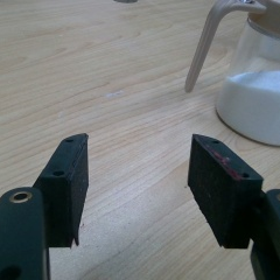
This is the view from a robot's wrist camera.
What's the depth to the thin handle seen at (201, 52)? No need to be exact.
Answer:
19 centimeters
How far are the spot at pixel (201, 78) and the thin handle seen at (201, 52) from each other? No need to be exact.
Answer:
9 centimeters
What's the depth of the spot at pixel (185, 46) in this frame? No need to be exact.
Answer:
34 centimeters
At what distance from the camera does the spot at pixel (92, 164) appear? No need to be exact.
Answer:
17 centimeters
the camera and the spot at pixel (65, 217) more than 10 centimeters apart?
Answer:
no
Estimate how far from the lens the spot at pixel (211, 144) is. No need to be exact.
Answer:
9 centimeters
